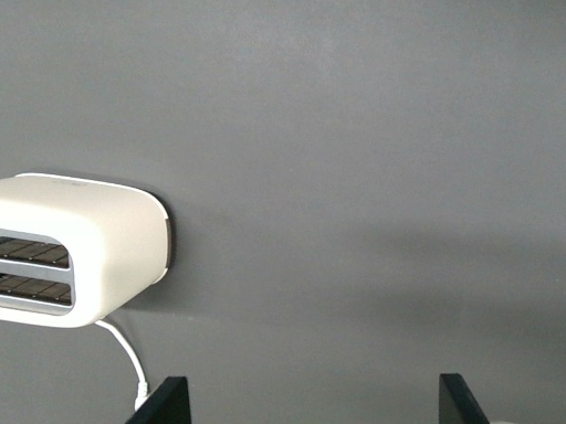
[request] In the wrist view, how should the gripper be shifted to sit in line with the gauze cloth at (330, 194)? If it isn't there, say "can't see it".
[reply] can't see it
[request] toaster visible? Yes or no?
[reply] yes
